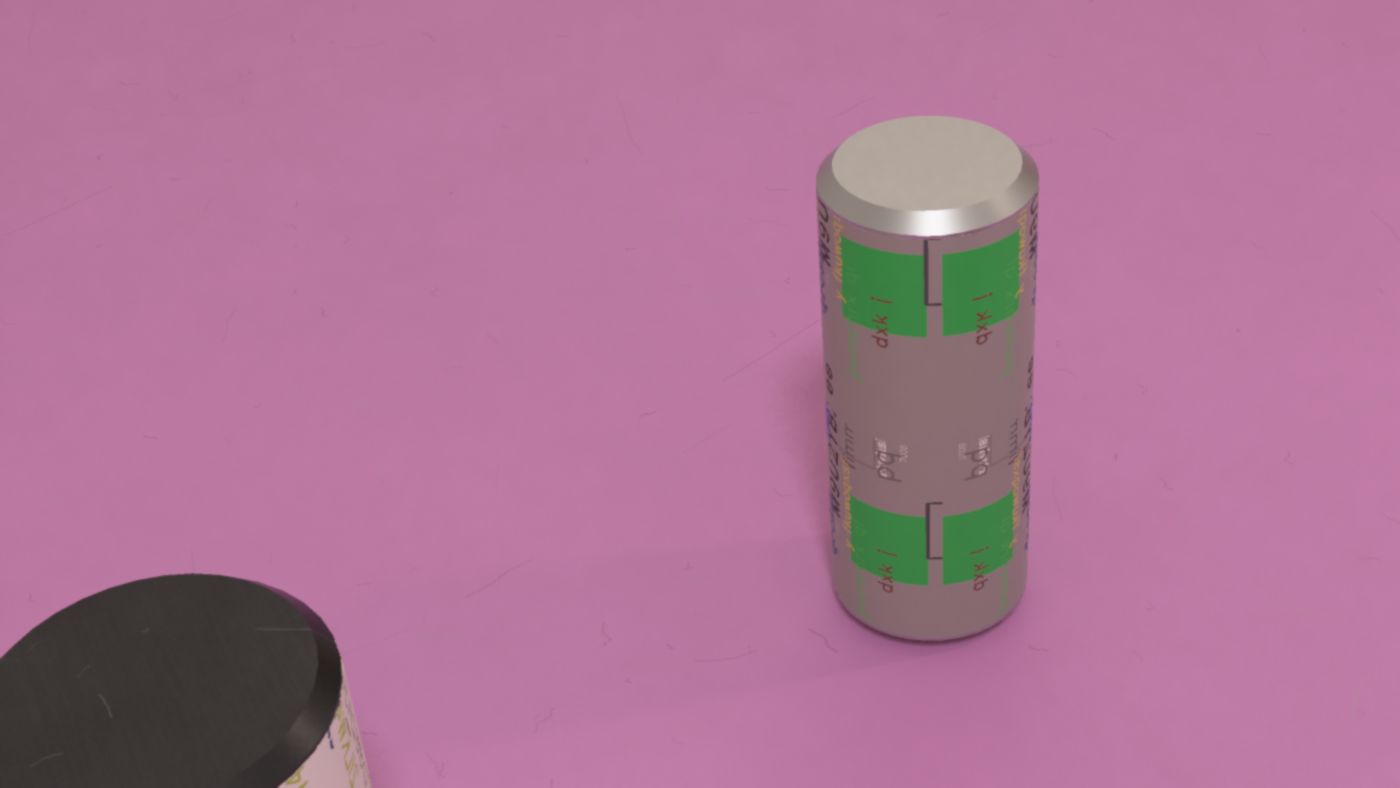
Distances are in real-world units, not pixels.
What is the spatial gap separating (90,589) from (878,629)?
227 millimetres

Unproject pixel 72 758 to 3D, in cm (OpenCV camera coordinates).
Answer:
(-11.7, 6.8, 38.5)

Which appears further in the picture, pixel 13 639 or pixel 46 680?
pixel 13 639

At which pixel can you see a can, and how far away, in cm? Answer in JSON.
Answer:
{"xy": [928, 371], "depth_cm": 49.6}

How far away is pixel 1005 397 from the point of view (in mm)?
508

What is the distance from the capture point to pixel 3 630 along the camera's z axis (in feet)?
1.913

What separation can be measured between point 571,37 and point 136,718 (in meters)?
0.514

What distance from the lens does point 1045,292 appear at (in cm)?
68.3

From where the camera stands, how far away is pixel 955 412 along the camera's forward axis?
1.651 feet

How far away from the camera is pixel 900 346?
0.493 meters

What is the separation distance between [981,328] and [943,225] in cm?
3.1

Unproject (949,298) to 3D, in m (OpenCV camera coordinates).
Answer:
(0.058, -0.022, 0.483)

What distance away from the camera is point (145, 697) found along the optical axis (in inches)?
15.64

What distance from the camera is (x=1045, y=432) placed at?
0.622m

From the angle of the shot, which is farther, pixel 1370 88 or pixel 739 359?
pixel 1370 88

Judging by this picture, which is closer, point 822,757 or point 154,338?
point 822,757

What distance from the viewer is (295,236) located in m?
0.745

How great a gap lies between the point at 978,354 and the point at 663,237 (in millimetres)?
249
